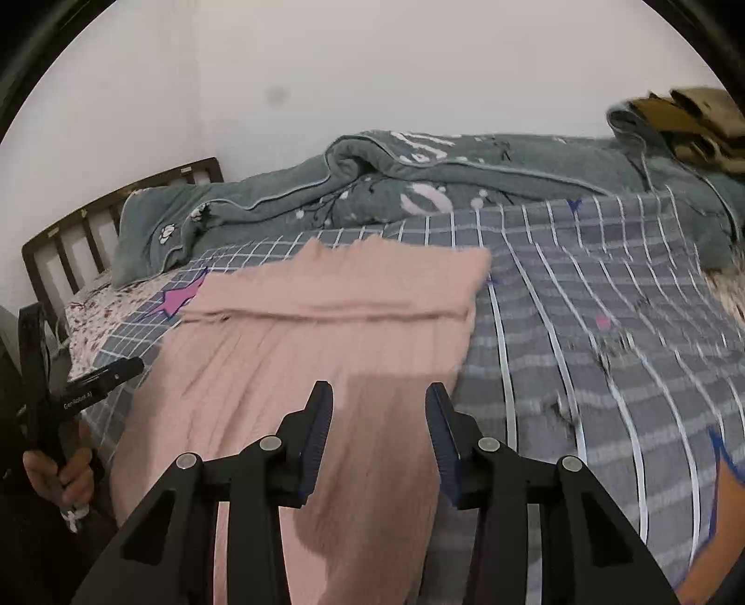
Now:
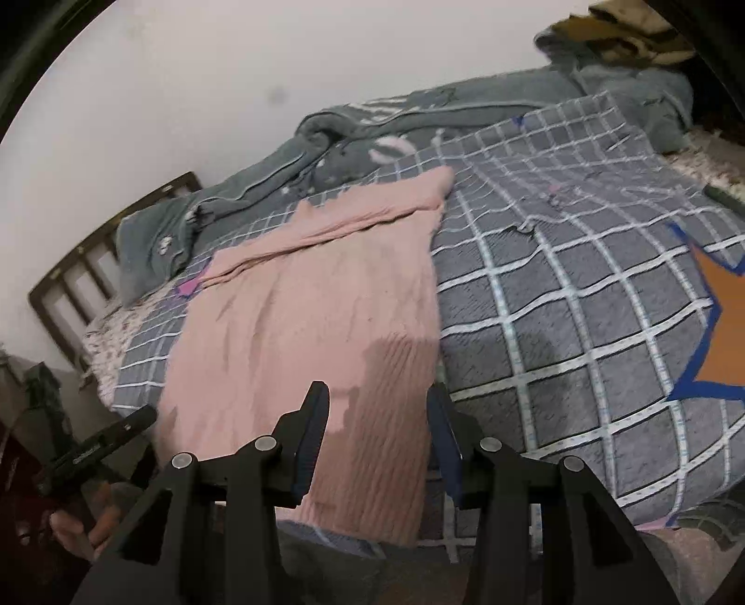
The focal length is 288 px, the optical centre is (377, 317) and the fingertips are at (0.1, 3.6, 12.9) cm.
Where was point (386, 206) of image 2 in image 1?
[405, 296]
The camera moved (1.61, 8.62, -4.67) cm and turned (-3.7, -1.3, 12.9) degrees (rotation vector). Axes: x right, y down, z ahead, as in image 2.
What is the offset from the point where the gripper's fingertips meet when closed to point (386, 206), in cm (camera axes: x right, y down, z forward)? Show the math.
Match in image 1: (405, 296)
Lens distortion: too large to triangulate
Estimated depth ≈ 31.9 cm
Right of the camera ≈ 1.0 cm
Down from the camera ≈ -13.0 cm
From the fingertips = (right, down, depth) − fingertips = (1.0, -13.0, 31.9) − (0.1, 3.6, 12.9) = (0.9, -16.6, 19.0) cm
Is that point where the fingertips would close? no
